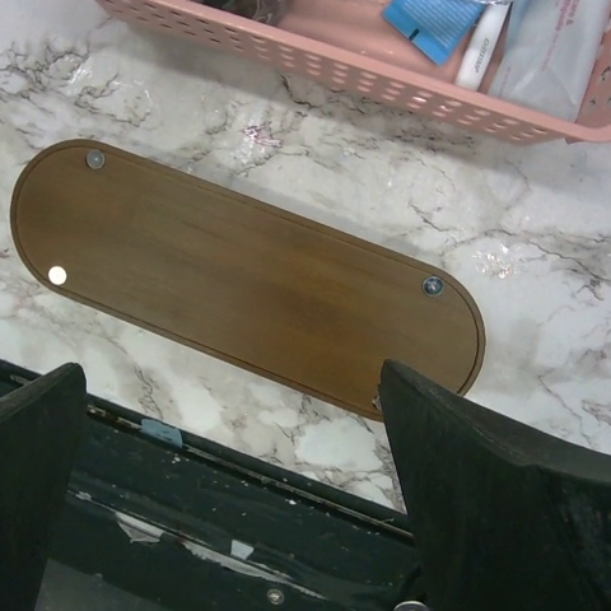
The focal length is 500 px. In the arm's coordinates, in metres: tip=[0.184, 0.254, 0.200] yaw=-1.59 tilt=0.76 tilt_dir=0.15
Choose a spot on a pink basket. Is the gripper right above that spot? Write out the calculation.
Pink basket: pixel (385, 69)
Spot straight below the gripper: (285, 310)
Error right in the image ≈ 0.053 m
Error up in the image ≈ 0.117 m
Image right, in the arm's axes = (cos(yaw), sin(yaw)) = (cos(-1.59), sin(-1.59)) = (-0.019, -1.000)
Image up, in the arm's axes = (-sin(yaw), cos(yaw)) = (1.000, -0.019)
Move = error right · image right + error up · image up = 0.053 · (-0.019, -1.000) + 0.117 · (1.000, -0.019) = (0.116, -0.055) m
New position = tip + move = (0.184, 0.254) + (0.116, -0.055) = (0.300, 0.199) m
Length of the move = √(0.116² + (-0.055)²) = 0.128 m
Lined up (within 0.02 m)? 0.128 ≥ 0.02, so no
